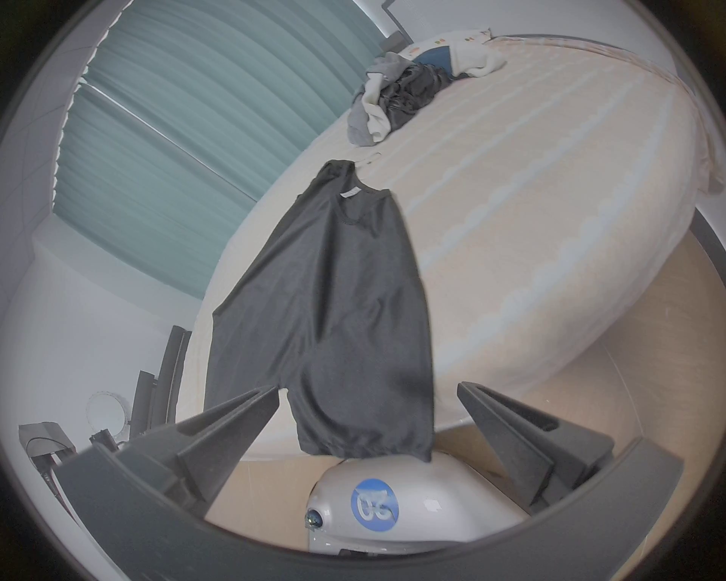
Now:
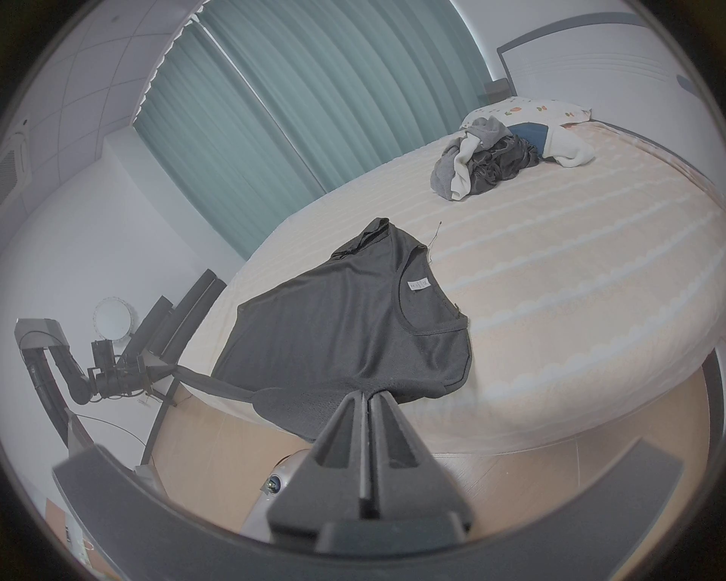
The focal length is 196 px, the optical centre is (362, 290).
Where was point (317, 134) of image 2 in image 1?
[229, 147]
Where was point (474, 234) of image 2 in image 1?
[409, 158]
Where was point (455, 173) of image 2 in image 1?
[368, 115]
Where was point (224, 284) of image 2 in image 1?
[191, 331]
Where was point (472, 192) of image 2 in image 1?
[393, 128]
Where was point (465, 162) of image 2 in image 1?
[375, 101]
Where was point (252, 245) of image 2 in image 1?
[204, 282]
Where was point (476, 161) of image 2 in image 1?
[386, 96]
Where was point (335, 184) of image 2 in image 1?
[263, 189]
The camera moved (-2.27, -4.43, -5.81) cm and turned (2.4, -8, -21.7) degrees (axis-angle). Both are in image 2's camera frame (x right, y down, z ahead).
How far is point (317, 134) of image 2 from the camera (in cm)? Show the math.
Same point in image 1: (229, 147)
Lens distortion: too large to triangulate
Depth by eye ≈ 135.9 cm
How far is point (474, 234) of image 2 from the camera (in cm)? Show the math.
Same point in image 1: (409, 158)
Lens distortion: too large to triangulate
Depth by eye ≈ 30.8 cm
